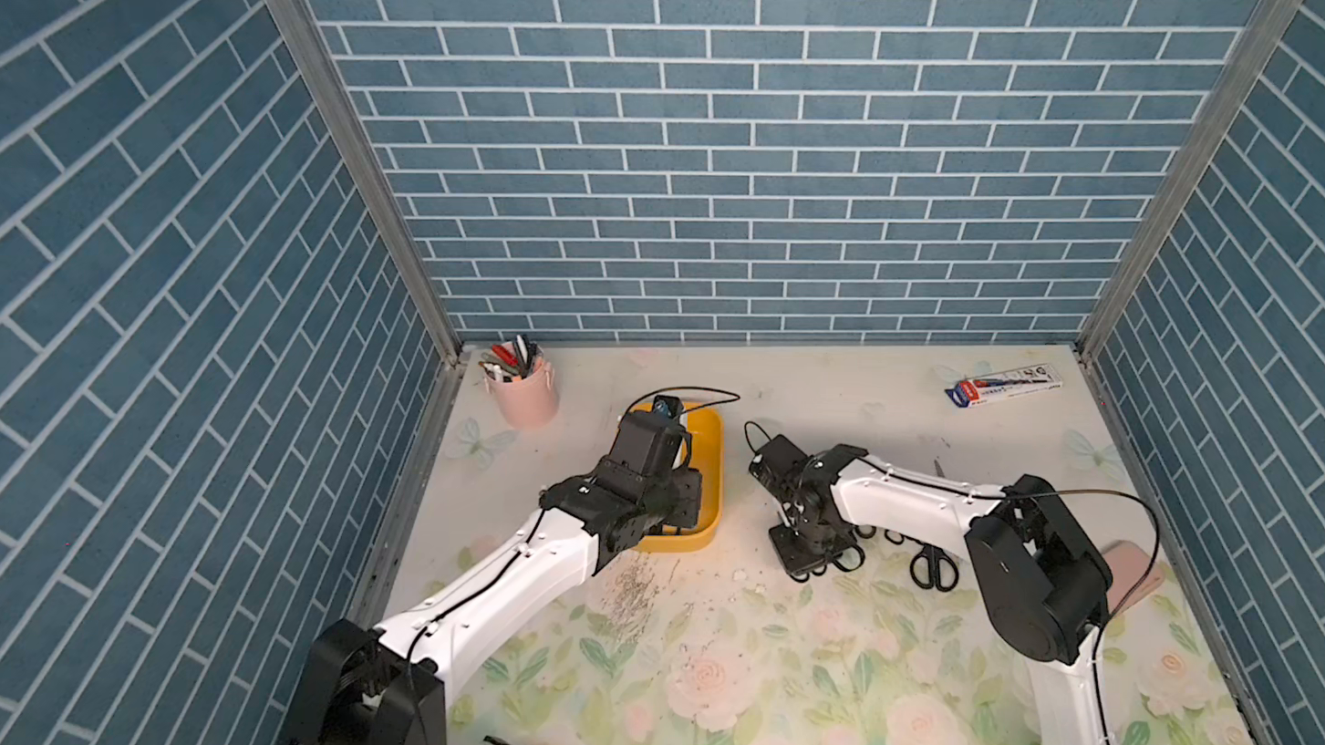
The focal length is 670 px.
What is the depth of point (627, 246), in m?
1.11
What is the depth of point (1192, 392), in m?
1.00
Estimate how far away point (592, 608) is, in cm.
91.8
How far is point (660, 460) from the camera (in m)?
0.67
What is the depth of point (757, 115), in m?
0.94
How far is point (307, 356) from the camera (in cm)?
86.6
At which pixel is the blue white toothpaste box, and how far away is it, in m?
(1013, 382), 1.167 m
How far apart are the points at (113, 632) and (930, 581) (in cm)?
88.9
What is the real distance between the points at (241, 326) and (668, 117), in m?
0.58
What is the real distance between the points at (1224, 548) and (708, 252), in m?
0.88
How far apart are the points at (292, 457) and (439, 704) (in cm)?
56.9
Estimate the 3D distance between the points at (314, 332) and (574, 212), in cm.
40.0
